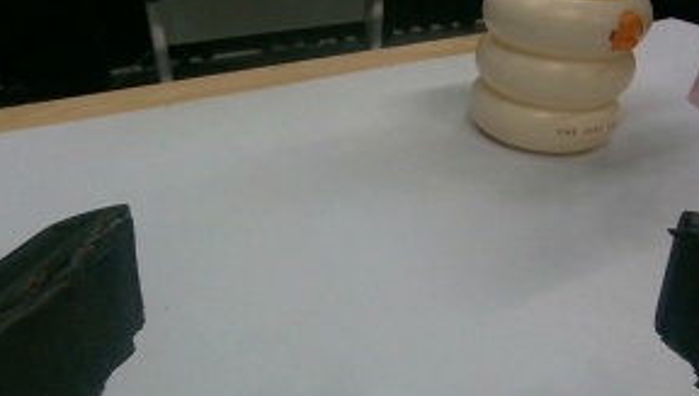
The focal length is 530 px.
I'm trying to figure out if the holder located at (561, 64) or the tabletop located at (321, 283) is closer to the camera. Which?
the tabletop
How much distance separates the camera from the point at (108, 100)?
466 mm
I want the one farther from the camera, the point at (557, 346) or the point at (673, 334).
the point at (557, 346)
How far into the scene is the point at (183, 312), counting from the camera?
231 mm
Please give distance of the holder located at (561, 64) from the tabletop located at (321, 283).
199 mm
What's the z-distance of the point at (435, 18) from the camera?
2468 mm
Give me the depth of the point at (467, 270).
257 mm
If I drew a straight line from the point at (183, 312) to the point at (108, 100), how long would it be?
305 mm
